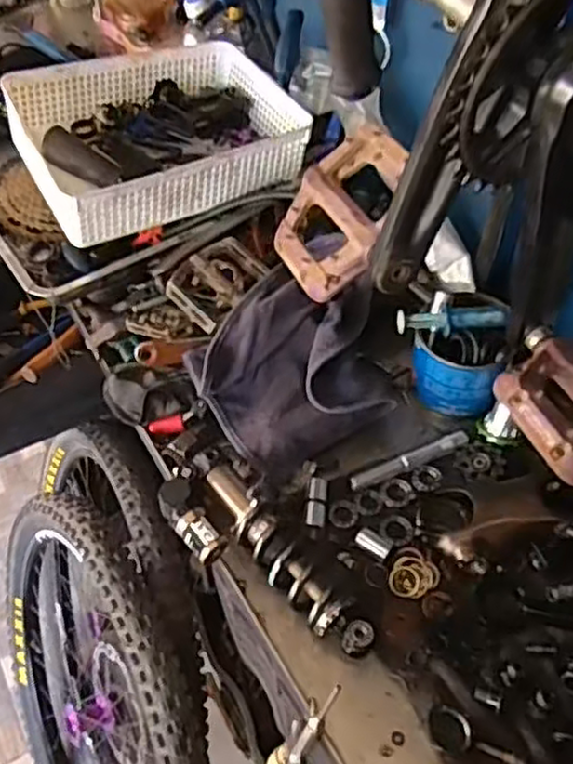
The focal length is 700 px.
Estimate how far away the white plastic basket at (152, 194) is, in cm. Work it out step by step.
Edges: (33, 181), (307, 112)
Physical size ≈ 35.6 cm
Size in pixels = √((307 - 33)² + (181 - 112)²) = 283 px
Distance = focal length · physical size / size in pixels = 700 · 35.6 / 283 = 88.1 cm
